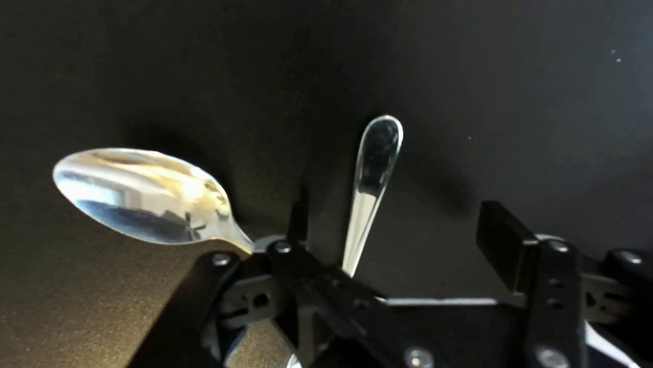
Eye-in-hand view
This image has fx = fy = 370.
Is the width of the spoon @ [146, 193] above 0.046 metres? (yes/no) No
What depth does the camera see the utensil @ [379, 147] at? 0.159 metres, roughly.
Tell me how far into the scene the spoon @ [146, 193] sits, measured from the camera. It's about 0.134 metres away.
